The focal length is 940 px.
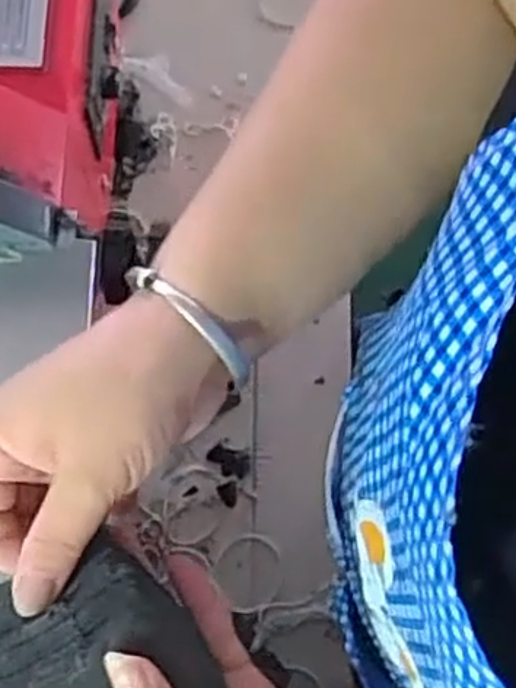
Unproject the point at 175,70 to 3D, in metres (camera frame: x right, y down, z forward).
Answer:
(-0.060, -0.195, 0.698)

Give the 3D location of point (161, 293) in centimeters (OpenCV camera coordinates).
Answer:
(-3.4, -1.7, 33.2)

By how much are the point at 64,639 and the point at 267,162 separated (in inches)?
7.08

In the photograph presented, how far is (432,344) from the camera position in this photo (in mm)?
247

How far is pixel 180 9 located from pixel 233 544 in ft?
1.278

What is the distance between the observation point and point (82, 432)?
0.316 meters

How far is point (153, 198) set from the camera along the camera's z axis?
675 millimetres

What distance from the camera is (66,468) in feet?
1.040

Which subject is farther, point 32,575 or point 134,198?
point 134,198

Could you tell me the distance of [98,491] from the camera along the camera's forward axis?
1.032 feet

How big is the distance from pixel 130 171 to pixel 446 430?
19.67 inches

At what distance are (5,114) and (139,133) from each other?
0.767 feet

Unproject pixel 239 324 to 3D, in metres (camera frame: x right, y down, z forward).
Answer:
(-0.007, -0.007, 0.338)

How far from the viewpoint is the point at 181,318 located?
325 millimetres

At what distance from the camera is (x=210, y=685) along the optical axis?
328mm

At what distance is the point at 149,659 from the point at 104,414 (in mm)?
83

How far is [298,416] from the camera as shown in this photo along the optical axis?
2.057 feet

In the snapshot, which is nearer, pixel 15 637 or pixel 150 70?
pixel 15 637

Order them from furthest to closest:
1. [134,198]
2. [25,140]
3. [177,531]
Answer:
[134,198] → [177,531] → [25,140]

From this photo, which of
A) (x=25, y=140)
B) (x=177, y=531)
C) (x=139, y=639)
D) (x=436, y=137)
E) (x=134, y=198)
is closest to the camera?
(x=139, y=639)

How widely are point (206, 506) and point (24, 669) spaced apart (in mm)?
313

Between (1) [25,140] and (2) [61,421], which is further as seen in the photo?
(1) [25,140]

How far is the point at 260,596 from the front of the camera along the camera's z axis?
23.42 inches
